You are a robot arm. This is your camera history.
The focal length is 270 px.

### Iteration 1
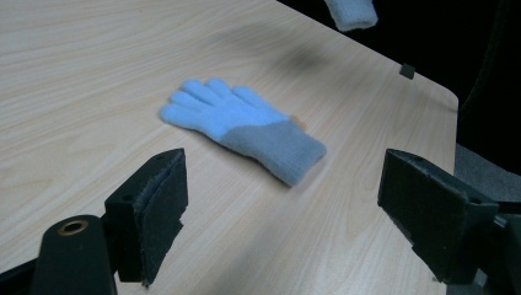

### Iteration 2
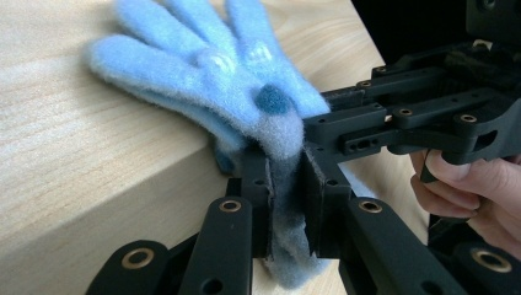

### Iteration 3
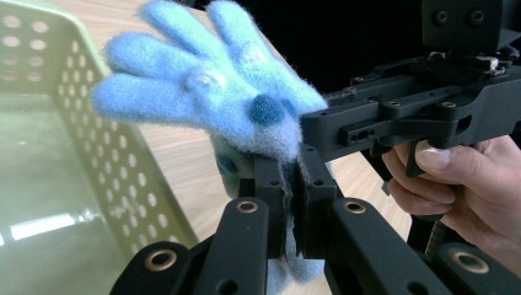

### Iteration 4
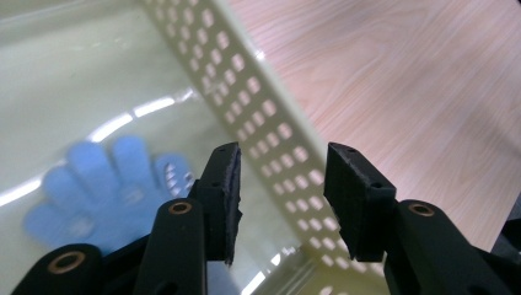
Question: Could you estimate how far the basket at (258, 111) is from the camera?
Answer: 16.3 cm

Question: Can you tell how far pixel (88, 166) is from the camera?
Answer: 17.1 cm

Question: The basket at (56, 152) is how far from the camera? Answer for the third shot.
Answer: 21.5 cm

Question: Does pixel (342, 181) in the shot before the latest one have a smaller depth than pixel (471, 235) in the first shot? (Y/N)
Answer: N

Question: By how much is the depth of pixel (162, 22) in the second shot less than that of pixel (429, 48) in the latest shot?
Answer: 23.4 cm

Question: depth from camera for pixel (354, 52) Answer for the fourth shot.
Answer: 27.5 cm

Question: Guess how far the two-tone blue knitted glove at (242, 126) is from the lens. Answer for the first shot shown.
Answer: 21.4 cm

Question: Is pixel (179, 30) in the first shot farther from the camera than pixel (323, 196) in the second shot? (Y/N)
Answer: Y

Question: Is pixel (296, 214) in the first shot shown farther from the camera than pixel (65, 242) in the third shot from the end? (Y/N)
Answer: Y

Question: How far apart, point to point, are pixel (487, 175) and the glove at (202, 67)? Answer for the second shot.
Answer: 14.4 cm

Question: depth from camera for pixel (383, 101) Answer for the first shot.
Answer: 32.9 cm

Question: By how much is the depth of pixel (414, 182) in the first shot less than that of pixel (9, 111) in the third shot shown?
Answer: 13.1 cm

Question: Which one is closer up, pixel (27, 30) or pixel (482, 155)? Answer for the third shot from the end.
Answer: pixel (27, 30)

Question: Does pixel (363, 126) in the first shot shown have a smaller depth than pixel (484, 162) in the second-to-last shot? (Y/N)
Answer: N

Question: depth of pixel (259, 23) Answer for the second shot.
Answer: 10.2 cm

